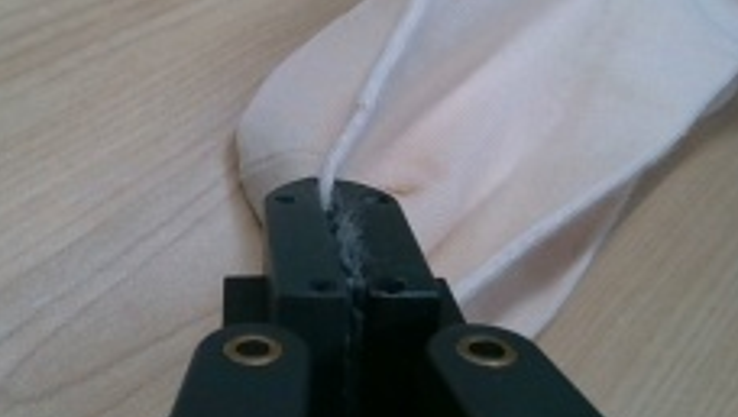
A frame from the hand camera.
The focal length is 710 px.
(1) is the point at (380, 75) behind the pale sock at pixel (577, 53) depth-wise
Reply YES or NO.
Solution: NO
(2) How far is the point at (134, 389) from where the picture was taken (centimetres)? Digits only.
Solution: 11.4
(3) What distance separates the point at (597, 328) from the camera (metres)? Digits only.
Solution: 0.165
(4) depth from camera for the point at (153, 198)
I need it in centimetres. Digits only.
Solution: 13.3
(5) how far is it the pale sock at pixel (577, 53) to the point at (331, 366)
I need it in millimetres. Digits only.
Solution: 127
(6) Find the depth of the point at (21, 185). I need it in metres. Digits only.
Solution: 0.122
